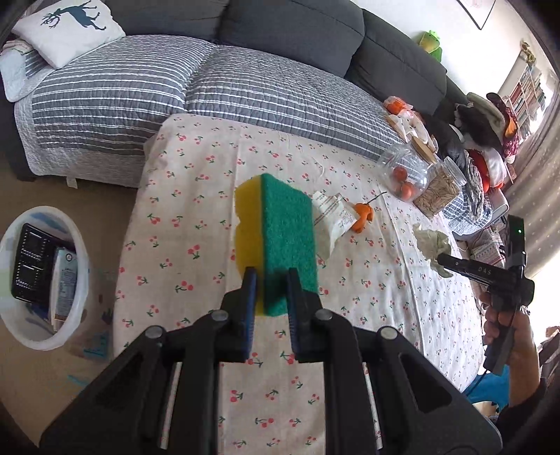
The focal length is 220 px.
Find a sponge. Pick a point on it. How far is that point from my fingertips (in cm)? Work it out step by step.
Where the fingertips would meet: pixel (270, 276), depth: about 13.1 cm
Sponge: pixel (275, 240), depth: about 12.3 cm
Ahead = object depth - fingertip depth = 12.3 - 13.1 = -0.8 cm
Right of the fingertips: about 0.3 cm
Down from the fingertips: about -2.3 cm
Total distance = sqrt(ahead^2 + right^2 + down^2) = sqrt((-0.8)^2 + 0.3^2 + (-2.3)^2) = 2.5 cm
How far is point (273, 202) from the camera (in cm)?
13.3
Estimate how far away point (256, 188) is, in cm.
13.5
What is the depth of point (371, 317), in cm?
24.5
